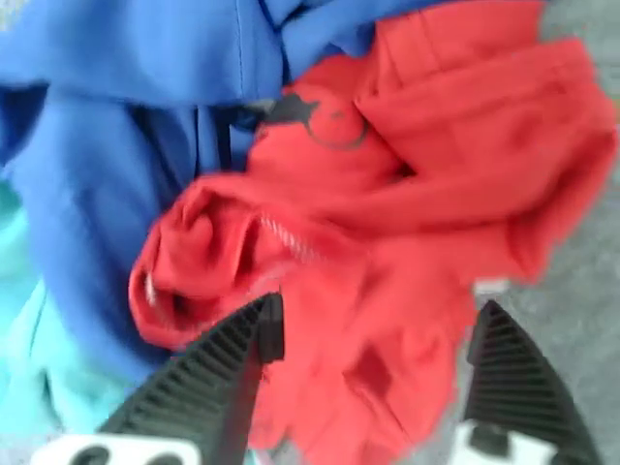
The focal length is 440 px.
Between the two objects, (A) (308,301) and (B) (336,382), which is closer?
(A) (308,301)

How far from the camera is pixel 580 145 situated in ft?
0.54

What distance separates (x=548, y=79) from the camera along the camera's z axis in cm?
15.9

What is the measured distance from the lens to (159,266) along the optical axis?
139 millimetres

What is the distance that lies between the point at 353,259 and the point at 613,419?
0.635 feet

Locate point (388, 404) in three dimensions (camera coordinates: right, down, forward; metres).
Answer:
(0.039, 0.083, 0.215)

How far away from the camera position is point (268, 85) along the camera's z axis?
16.9cm

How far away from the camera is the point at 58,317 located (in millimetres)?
134

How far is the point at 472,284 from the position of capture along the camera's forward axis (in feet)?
0.60

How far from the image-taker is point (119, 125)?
0.484 feet

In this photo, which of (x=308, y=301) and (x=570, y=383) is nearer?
(x=308, y=301)

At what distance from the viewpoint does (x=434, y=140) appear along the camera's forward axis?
163 millimetres

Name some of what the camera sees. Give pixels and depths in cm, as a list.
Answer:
- turquoise shirt [24, 330]: 13.5 cm

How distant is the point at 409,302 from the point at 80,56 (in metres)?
0.14

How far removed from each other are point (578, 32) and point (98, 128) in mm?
200

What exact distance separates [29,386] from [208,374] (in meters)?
0.08

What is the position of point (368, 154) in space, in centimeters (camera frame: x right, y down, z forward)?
(2.4, -3.2, 17.4)

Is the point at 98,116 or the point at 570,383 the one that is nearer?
the point at 98,116
